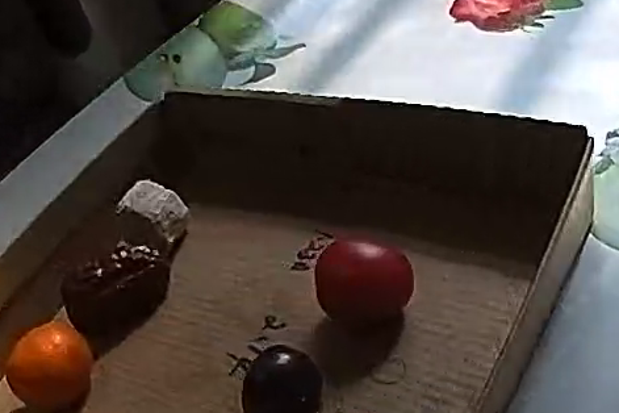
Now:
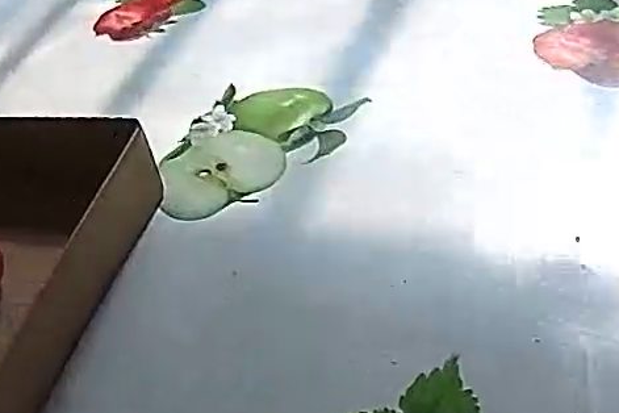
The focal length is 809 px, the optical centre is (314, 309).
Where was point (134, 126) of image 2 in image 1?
[583, 134]
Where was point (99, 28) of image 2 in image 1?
[457, 14]
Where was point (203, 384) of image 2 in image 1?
out of view
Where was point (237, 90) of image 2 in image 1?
out of view
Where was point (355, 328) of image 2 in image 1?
out of view
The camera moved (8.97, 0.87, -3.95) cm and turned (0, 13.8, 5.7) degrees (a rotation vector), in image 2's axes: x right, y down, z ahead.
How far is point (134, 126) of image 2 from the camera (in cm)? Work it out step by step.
Same point in image 1: (583, 134)
Lens distortion: too large to triangulate
Depth ≈ 30.4 cm
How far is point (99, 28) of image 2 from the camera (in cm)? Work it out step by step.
Same point in image 1: (457, 14)
Lens distortion: too large to triangulate
Depth ≈ 45.0 cm
